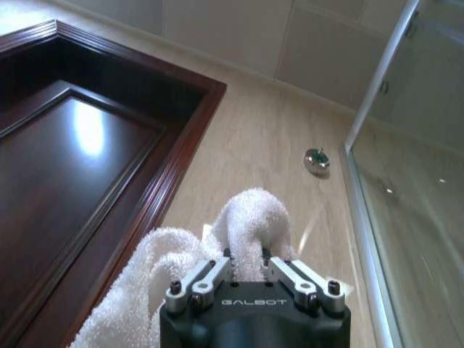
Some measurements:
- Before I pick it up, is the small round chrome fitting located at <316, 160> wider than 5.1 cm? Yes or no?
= Yes
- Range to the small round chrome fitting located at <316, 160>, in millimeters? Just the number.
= 845
